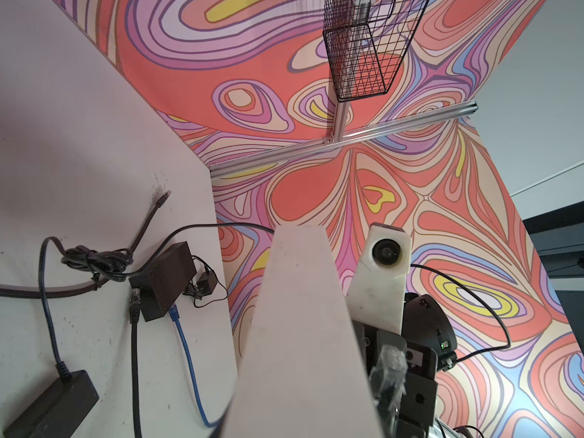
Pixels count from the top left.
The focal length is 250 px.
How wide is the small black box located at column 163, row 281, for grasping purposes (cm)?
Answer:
Edge to edge, the small black box located at column 163, row 281 spans 7.0 cm.
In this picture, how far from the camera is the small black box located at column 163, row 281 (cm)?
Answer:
The camera sees the small black box located at column 163, row 281 at a depth of 37.8 cm.
